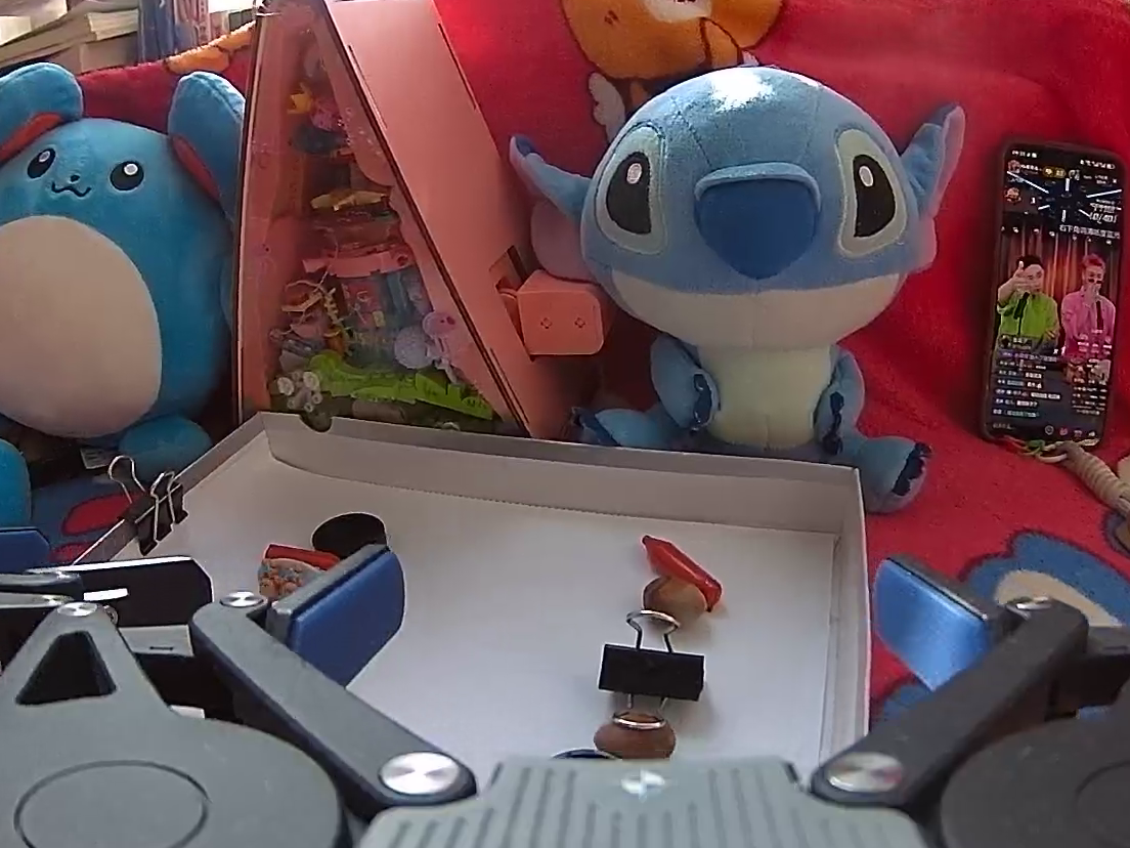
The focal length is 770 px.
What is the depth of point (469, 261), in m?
0.340
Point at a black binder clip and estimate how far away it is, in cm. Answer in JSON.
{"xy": [651, 674], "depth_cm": 22.9}
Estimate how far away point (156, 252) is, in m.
0.323
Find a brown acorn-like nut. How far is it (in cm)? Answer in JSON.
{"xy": [674, 597], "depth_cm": 26.4}
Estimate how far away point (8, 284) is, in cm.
28.6
